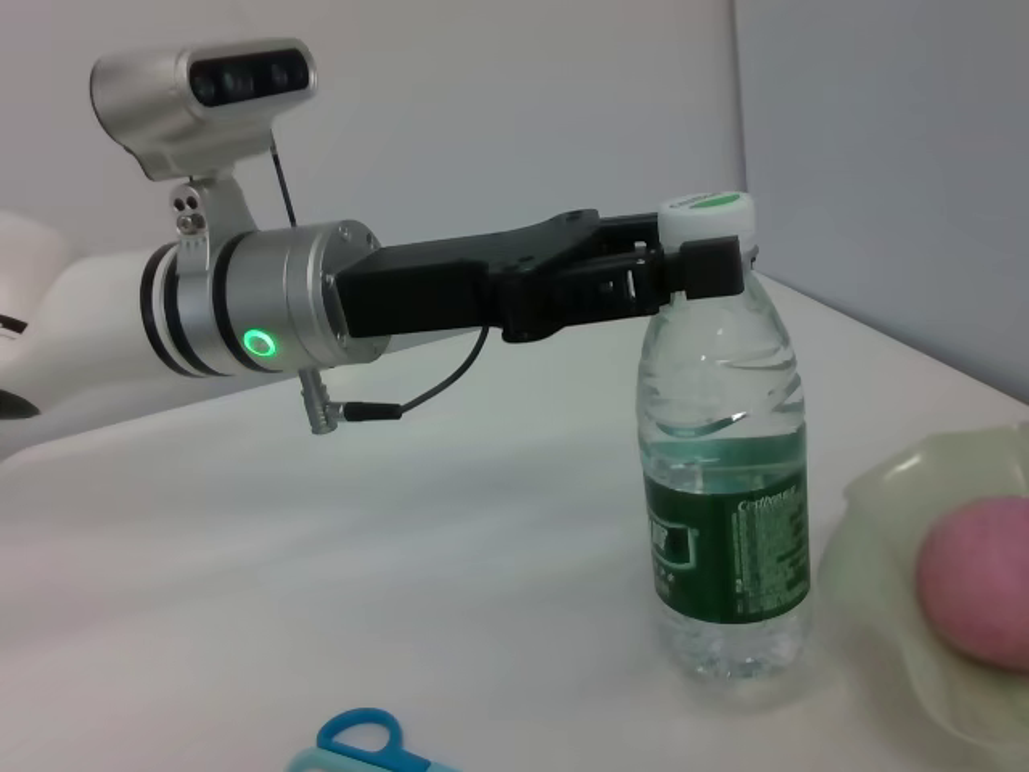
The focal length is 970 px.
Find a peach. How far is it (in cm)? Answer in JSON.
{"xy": [976, 579], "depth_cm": 35.5}
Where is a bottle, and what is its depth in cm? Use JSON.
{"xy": [722, 483], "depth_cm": 33.0}
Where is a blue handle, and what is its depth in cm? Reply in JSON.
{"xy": [362, 743], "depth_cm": 38.7}
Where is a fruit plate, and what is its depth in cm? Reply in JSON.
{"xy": [901, 533], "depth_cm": 39.9}
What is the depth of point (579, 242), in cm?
32.9
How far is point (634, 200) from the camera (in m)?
0.780
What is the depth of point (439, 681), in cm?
41.4
